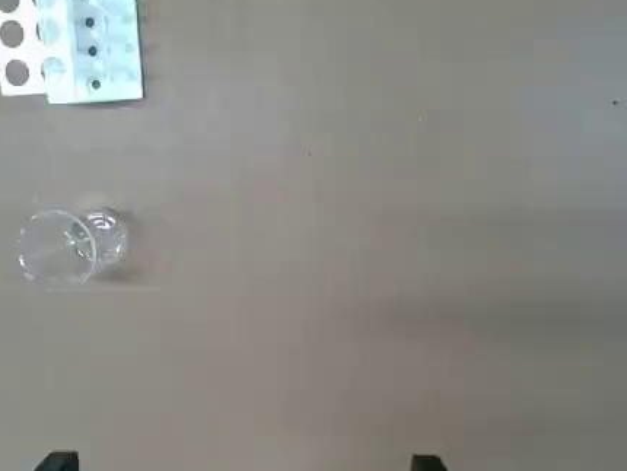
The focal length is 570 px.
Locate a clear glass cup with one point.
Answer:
(70, 244)

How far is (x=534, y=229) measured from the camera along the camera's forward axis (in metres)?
0.591

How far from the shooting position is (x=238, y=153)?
592mm

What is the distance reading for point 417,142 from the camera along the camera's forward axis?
584 mm

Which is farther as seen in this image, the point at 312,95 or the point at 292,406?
the point at 292,406

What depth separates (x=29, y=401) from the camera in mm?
635

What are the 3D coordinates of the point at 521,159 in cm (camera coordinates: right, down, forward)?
(20.6, -7.5, 58.3)

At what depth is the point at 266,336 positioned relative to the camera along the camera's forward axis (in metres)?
0.614

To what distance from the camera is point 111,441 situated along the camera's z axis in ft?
2.088

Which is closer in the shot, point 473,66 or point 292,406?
point 473,66

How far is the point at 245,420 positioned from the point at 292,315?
136 millimetres

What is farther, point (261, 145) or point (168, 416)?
point (168, 416)

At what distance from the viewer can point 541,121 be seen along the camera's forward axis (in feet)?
1.897

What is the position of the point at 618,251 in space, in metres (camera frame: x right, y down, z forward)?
(0.310, 0.017, 0.591)

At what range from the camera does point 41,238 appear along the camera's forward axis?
2.000 ft

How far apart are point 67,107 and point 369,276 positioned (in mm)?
365

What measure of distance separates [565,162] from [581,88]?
7.1 cm

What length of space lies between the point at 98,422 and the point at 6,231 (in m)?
0.242
